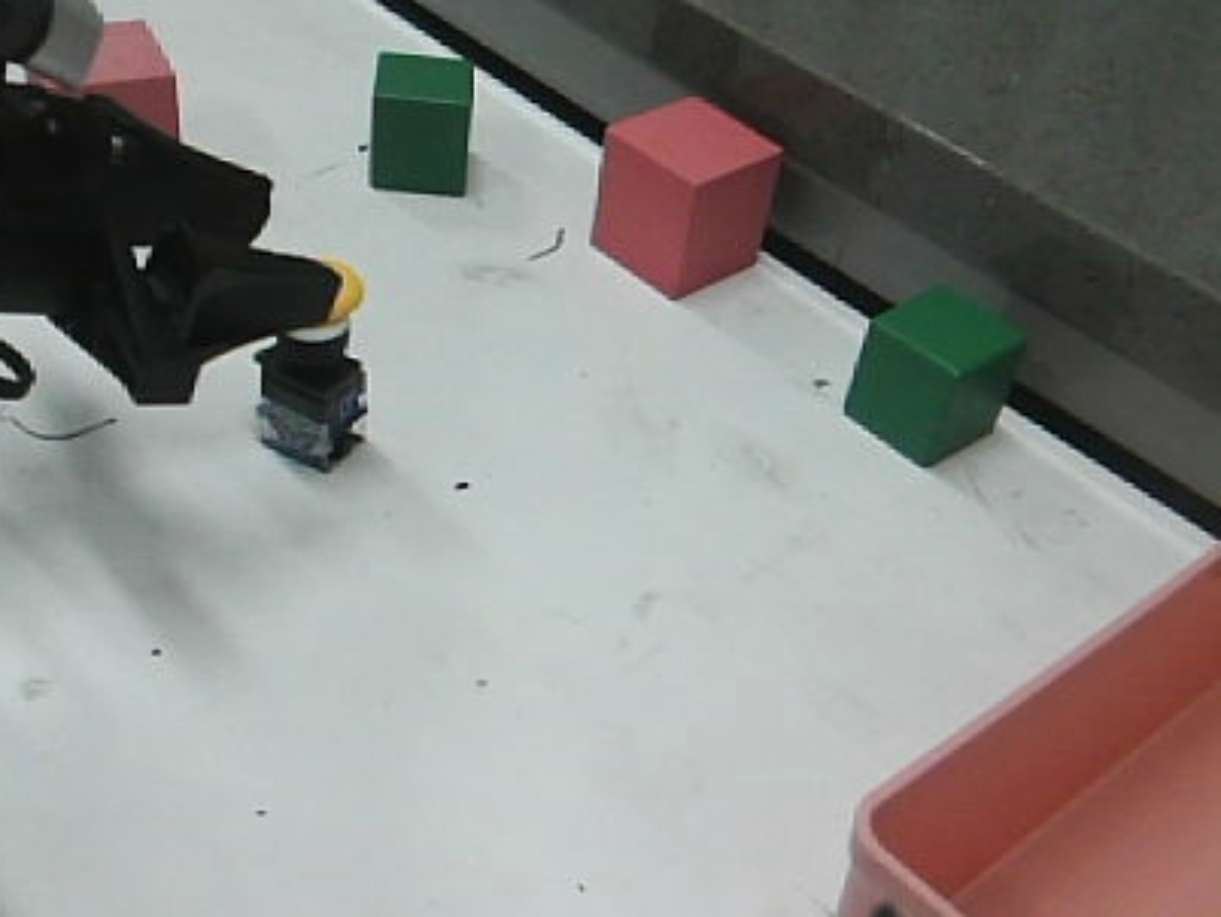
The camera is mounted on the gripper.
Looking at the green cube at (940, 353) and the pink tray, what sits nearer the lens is the pink tray.
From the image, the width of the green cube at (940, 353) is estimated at 6.6 centimeters.
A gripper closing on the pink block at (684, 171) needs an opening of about 7.8 centimeters.
